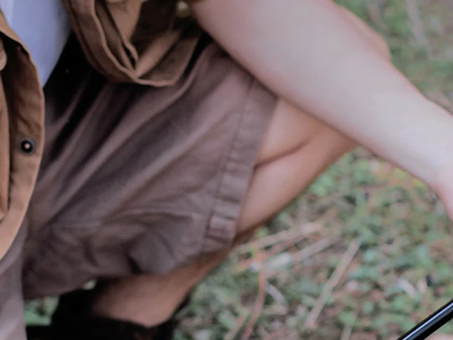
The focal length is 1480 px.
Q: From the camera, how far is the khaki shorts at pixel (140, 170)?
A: Approx. 51.3 in
